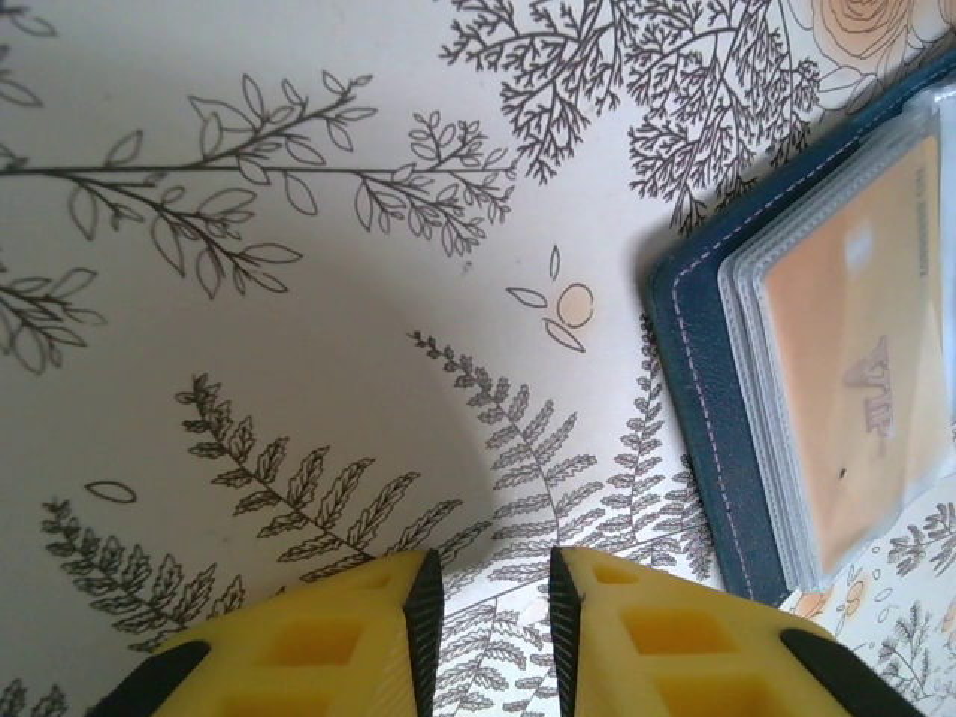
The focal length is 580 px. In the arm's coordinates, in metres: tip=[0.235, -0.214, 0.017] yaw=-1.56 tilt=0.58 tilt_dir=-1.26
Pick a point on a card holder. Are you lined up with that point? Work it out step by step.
Card holder: at (695, 344)
Going straight down, the gripper lands at: (478, 556)
Error right in the picture ~ 0.040 m
Error up in the picture ~ 0.033 m
Picture right, in the arm's axes = (cos(yaw), sin(yaw)) = (cos(-1.56), sin(-1.56)) = (0.011, -1.000)
Picture up, in the arm's axes = (-sin(yaw), cos(yaw)) = (1.000, 0.011)
Move = error right * picture right + error up * picture up = 0.040 * (0.011, -1.000) + 0.033 * (1.000, 0.011) = (0.033, -0.040) m
New position = tip + move = (0.235, -0.214) + (0.033, -0.040) = (0.268, -0.254) m
Distance to move = sqrt(0.033**2 + (-0.040)**2) = 0.052 m
Lined up (within 0.02 m)? 0.052 >= 0.02, so no
